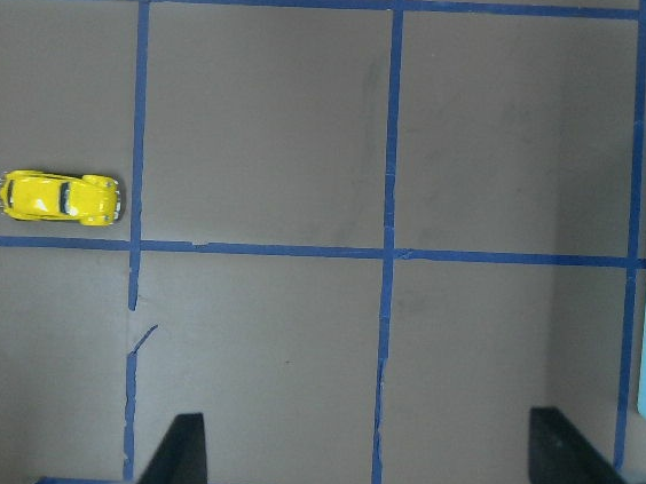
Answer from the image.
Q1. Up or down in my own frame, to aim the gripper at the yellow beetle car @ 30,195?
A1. Up

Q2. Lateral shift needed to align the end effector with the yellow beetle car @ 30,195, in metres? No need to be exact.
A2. Left: 0.29m

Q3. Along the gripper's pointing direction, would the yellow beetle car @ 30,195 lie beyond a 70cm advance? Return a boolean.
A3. False

